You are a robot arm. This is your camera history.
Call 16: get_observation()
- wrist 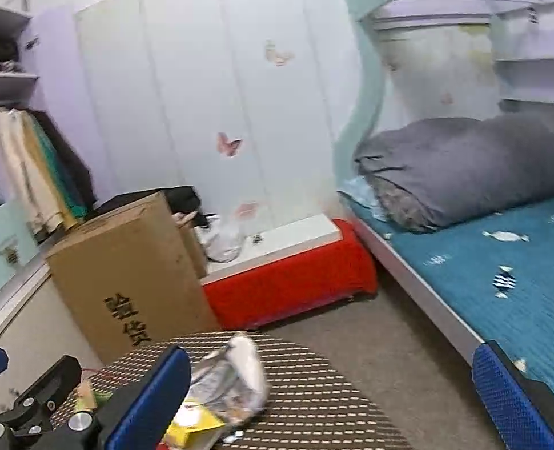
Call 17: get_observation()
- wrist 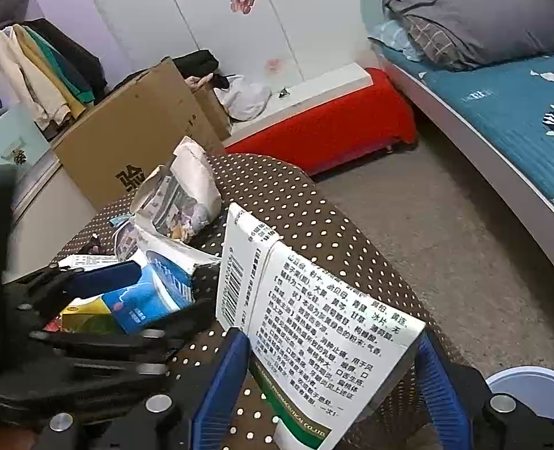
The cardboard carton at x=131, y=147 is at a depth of 1.07 meters.
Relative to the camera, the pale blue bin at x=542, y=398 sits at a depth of 0.45 meters.
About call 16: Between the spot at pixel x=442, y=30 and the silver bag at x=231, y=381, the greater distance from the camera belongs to the spot at pixel x=442, y=30.
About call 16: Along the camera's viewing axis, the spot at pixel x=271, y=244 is 1.69 meters out.
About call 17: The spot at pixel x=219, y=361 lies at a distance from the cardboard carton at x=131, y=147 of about 1.12 meters.
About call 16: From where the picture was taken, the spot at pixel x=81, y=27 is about 1.43 meters away.
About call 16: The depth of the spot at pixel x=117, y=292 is 1.14 meters.
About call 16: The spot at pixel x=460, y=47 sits 1.64 meters from the camera.
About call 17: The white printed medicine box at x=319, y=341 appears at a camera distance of 0.10 meters.
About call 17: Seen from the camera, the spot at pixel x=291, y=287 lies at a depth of 0.10 meters.
